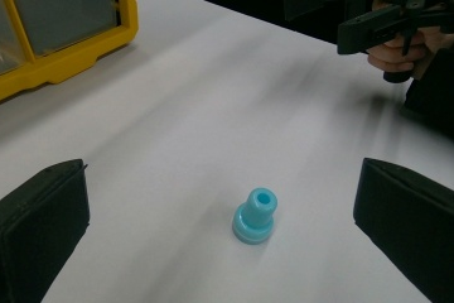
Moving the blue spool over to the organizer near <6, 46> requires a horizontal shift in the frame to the left.
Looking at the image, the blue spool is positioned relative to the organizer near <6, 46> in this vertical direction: down.
